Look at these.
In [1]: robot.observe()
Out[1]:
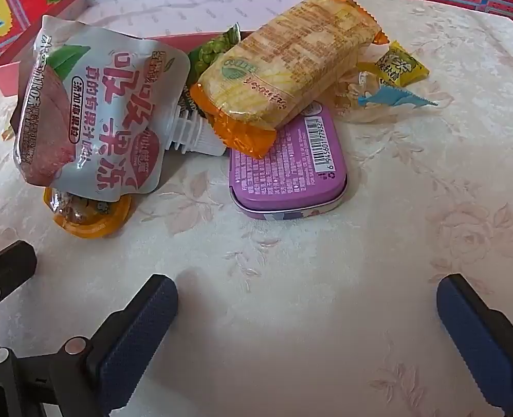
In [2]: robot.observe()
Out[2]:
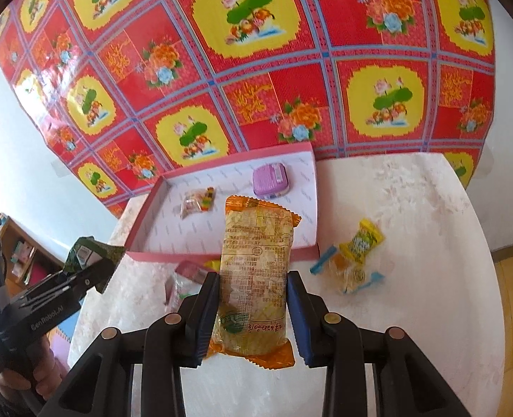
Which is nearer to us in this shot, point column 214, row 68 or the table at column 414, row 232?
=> the table at column 414, row 232
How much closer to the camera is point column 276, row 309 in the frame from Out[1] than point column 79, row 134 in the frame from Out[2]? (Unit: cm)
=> 20.1 cm
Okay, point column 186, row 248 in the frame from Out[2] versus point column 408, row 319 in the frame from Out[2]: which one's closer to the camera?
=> point column 408, row 319 in the frame from Out[2]
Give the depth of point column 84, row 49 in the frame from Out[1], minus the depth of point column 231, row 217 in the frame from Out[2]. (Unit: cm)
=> -3.4 cm
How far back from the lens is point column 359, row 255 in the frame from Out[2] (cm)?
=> 19.4 cm
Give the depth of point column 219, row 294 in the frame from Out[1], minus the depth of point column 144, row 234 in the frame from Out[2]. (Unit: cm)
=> -21.4 cm
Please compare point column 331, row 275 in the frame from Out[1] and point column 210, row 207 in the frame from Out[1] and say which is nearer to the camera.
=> point column 331, row 275 in the frame from Out[1]
